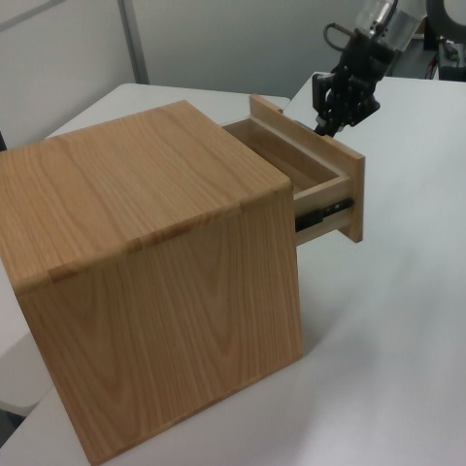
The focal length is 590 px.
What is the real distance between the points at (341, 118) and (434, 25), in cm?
22.0
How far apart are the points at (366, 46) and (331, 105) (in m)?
0.107
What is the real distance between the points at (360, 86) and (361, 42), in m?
0.075
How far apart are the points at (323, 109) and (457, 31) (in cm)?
23.9
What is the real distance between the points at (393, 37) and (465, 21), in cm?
13.4
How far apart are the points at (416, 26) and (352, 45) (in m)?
0.094
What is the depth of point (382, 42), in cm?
86.7
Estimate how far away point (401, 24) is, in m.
0.843
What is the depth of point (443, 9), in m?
0.743
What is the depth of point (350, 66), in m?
0.883
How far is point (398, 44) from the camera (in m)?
0.861
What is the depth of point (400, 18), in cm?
83.8
